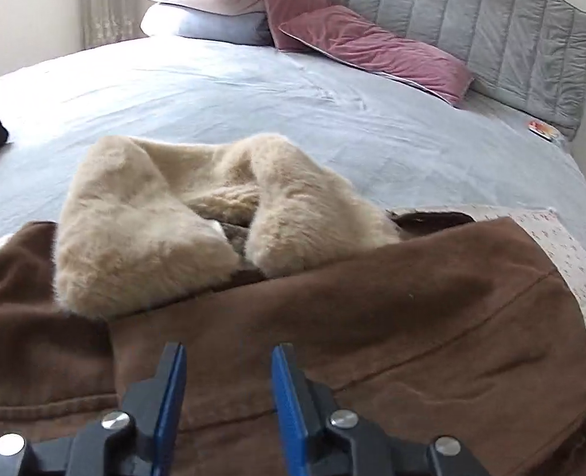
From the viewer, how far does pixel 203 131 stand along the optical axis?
1.527ft

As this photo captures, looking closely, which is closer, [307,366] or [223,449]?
[223,449]

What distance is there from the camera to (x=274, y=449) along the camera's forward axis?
0.470 feet

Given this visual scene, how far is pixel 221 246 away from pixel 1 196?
291 millimetres

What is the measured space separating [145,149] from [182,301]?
17.2 centimetres

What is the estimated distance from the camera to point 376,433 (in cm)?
7.1

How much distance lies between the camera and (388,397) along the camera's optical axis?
0.578 ft

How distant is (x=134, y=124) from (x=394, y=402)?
0.48 meters

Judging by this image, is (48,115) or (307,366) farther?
(48,115)

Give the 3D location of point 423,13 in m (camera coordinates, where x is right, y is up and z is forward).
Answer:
(0.594, 0.945, 1.201)

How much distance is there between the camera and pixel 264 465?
0.14m

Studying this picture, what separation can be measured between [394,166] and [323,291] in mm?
324

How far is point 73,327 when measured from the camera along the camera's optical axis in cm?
16.4

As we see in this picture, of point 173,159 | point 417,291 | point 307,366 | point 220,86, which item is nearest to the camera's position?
point 307,366

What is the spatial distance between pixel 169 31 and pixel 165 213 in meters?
1.42

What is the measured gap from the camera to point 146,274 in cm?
18.3

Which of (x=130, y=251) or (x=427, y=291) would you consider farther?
(x=427, y=291)

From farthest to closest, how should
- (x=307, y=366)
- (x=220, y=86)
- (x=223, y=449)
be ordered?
1. (x=220, y=86)
2. (x=307, y=366)
3. (x=223, y=449)

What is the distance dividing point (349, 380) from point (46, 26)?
7.822 feet

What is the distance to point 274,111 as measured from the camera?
0.58 metres

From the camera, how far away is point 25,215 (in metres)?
0.27

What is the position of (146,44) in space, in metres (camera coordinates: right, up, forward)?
(-0.500, 0.733, 1.081)

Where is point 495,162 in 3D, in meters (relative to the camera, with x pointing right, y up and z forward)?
(0.422, 0.158, 0.630)
